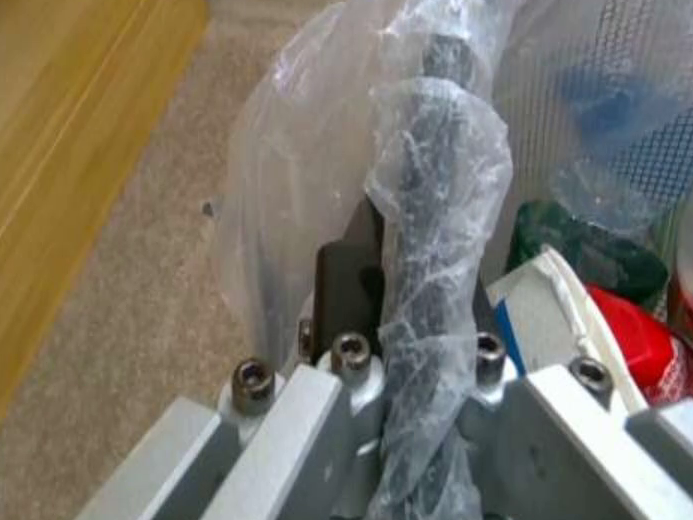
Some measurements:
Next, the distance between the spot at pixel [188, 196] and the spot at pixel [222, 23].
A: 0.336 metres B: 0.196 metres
B: 0.196 metres
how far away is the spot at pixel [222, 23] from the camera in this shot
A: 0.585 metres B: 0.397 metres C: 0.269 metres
A: 0.585 metres
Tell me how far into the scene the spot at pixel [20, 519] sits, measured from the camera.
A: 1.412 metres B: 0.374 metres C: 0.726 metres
B: 0.374 metres
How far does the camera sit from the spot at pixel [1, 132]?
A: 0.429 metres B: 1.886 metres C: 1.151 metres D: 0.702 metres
A: 0.429 metres
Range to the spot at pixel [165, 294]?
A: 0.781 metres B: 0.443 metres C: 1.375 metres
B: 0.443 metres
